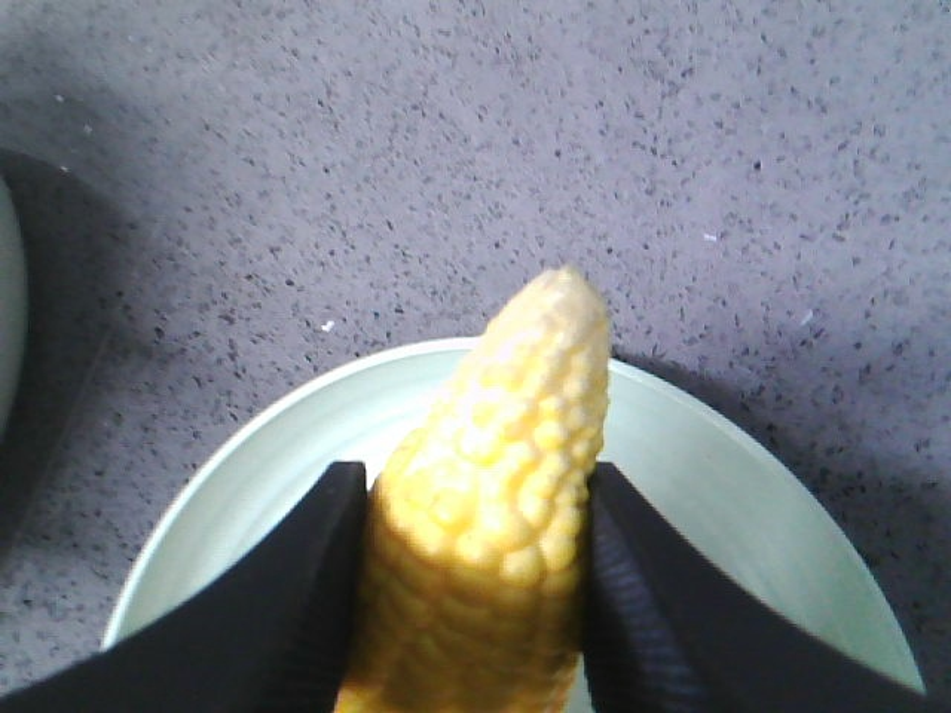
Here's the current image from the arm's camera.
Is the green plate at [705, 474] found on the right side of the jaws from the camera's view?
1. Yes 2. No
1. Yes

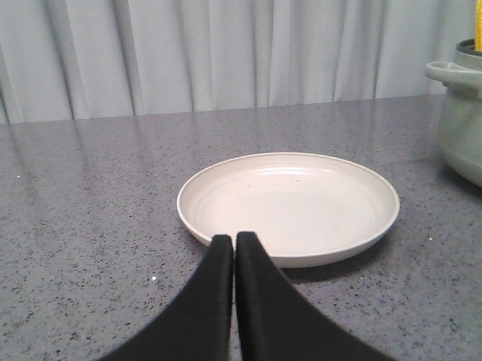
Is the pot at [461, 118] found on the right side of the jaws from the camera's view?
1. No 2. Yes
2. Yes

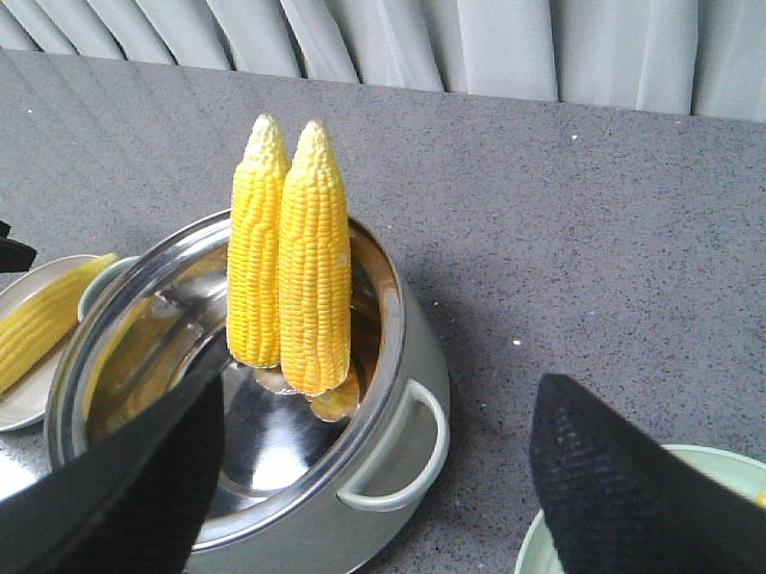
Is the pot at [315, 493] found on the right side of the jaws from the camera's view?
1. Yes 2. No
2. No

